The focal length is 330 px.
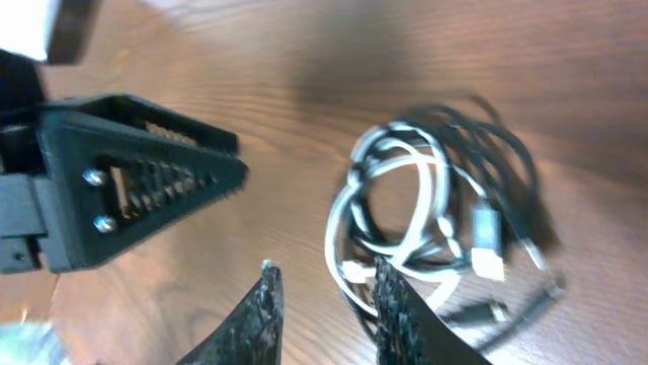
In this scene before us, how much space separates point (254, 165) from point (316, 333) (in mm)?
187

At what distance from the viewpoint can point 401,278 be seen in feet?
0.273

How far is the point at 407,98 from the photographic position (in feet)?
0.849

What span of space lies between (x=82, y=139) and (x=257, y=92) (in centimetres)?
28.6

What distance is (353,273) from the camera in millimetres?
257

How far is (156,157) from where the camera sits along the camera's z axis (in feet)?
0.461

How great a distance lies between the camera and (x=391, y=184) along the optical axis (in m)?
0.253

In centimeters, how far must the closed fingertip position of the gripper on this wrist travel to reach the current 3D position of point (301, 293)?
20.4

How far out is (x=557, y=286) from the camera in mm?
175

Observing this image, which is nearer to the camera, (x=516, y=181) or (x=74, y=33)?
(x=74, y=33)

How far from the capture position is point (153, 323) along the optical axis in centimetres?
44.4

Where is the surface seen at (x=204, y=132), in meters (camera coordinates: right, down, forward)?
(-0.074, -0.031, 0.209)

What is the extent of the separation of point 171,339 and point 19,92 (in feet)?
1.174

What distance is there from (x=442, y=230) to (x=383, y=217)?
1.84 inches

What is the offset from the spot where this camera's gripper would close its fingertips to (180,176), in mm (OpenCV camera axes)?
(-64, -37, 56)

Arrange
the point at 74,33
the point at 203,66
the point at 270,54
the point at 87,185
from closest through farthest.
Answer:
the point at 87,185 → the point at 74,33 → the point at 270,54 → the point at 203,66

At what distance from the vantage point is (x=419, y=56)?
0.850 ft

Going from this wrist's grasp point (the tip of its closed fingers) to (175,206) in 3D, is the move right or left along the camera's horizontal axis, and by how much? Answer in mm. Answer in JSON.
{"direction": "left", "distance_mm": 67}

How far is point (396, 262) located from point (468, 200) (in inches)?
2.56

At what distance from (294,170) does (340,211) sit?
0.073 m

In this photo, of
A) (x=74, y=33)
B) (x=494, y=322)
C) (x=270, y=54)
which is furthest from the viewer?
(x=270, y=54)

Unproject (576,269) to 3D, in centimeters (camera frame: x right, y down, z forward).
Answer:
(13.5, 4.6, 17.2)

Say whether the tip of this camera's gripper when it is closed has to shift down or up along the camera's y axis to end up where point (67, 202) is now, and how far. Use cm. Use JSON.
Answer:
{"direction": "up", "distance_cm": 2.7}

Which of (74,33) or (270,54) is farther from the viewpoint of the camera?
(270,54)

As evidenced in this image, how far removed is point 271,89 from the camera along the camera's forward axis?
0.376 metres

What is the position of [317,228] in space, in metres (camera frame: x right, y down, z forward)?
(-0.003, 0.042, 0.291)
